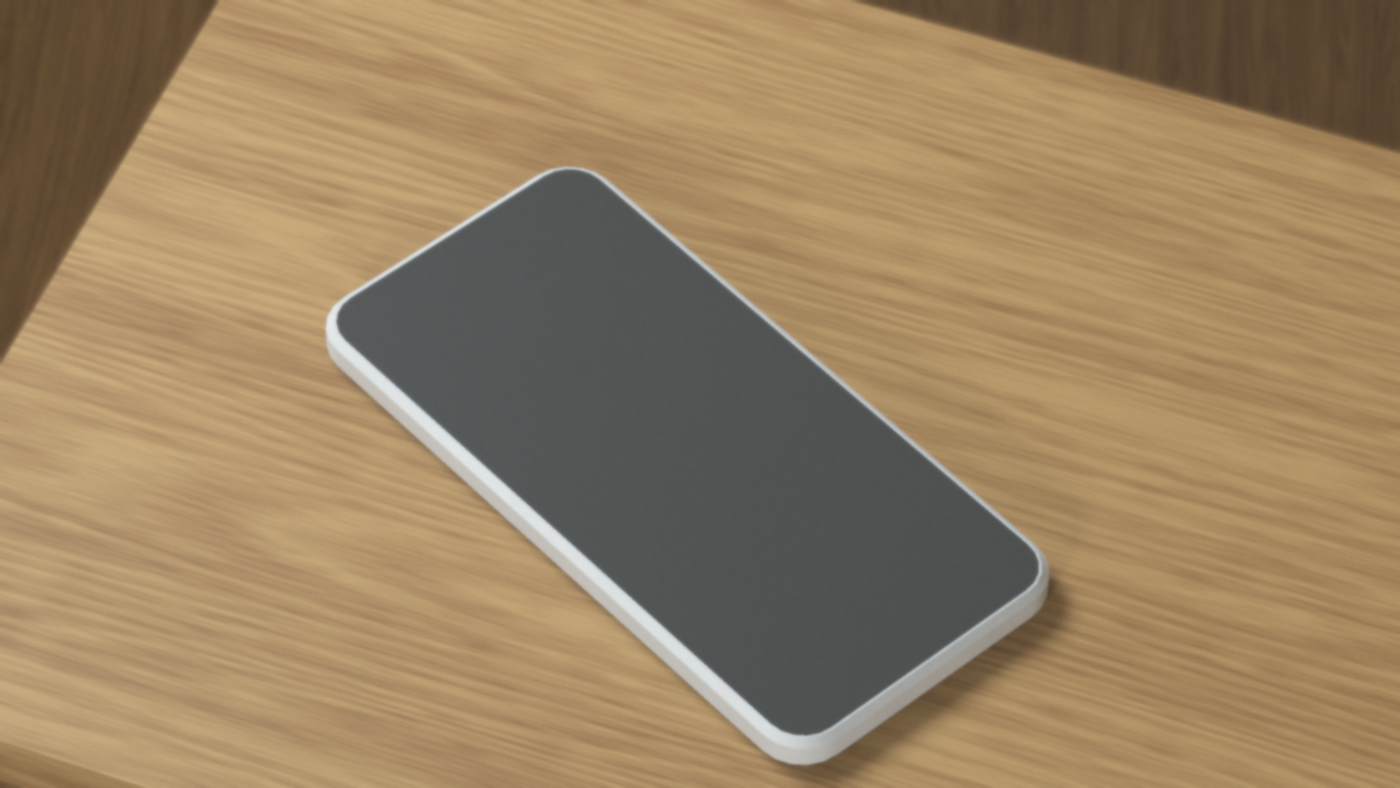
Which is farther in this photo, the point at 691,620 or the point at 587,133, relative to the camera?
the point at 587,133

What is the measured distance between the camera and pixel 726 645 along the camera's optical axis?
1.166m

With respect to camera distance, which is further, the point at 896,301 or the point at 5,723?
the point at 896,301

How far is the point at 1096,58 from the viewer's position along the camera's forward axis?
10.983 feet

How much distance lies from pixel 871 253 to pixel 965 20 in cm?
213.1

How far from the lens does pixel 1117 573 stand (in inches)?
46.87

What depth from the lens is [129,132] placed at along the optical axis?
10.822 ft

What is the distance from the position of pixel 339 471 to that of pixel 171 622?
1.99 inches

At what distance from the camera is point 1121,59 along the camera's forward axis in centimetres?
334.8

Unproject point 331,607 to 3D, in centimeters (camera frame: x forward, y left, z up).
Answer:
(118.1, 7.3, -4.2)

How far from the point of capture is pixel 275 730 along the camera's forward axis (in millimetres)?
1161

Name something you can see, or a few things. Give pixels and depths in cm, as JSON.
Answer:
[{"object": "phone", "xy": [688, 463], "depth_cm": 119.6}]

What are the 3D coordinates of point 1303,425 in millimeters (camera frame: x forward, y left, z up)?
(1217, -123, -6)

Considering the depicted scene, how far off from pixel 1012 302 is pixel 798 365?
0.052 metres

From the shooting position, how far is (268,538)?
1.193 m

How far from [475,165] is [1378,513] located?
0.677ft

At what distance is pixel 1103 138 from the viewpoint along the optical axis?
1.268m

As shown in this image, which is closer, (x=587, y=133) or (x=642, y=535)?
(x=642, y=535)
